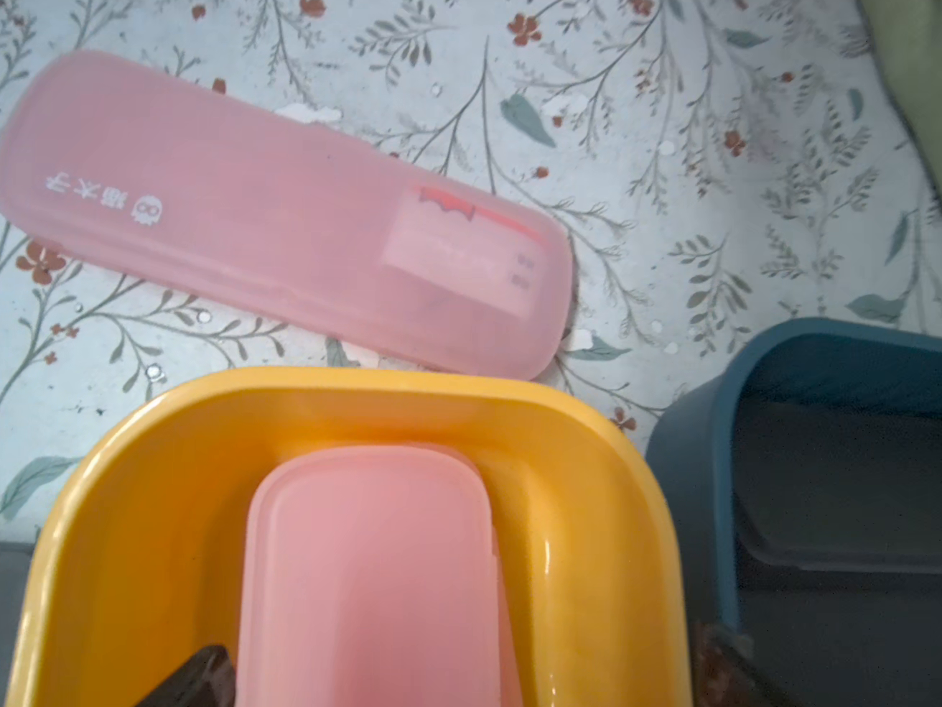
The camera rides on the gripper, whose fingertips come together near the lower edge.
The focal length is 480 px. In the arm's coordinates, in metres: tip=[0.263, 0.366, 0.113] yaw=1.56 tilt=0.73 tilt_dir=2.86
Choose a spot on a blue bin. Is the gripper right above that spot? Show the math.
Blue bin: at (861, 369)
Going straight down, the gripper lands at: (435, 633)
Offset right in the picture ~ 0.170 m
Offset up in the picture ~ 0.084 m
Picture right, in the arm's axes = (cos(yaw), sin(yaw)) = (cos(1.56), sin(1.56)) = (0.011, 1.000)
Picture up, in the arm's axes = (-sin(yaw), cos(yaw)) = (-1.000, 0.011)
Move = offset right * picture right + offset up * picture up = 0.170 * (0.011, 1.000) + 0.084 * (-1.000, 0.011) = (-0.082, 0.171) m
Goal = tip + move = (0.263, 0.366) + (-0.082, 0.171) = (0.181, 0.537) m
Distance to move = sqrt((-0.082)**2 + 0.171**2) = 0.190 m
Lined up (within 0.02 m)? 0.190 >= 0.02, so no
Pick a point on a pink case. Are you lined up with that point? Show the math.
Pink case: at (239, 205)
Going straight down, the gripper lands at: (435, 633)
Offset right in the picture ~ -0.074 m
Offset up in the picture ~ 0.139 m
Picture right, in the arm's axes = (cos(yaw), sin(yaw)) = (cos(1.56), sin(1.56)) = (0.011, 1.000)
Picture up, in the arm's axes = (-sin(yaw), cos(yaw)) = (-1.000, 0.011)
Move = offset right * picture right + offset up * picture up = -0.074 * (0.011, 1.000) + 0.139 * (-1.000, 0.011) = (-0.140, -0.072) m
Goal = tip + move = (0.263, 0.366) + (-0.140, -0.072) = (0.123, 0.294) m
Distance to move = sqrt((-0.140)**2 + (-0.072)**2) = 0.157 m
Lined up (within 0.02 m)? 0.157 >= 0.02, so no
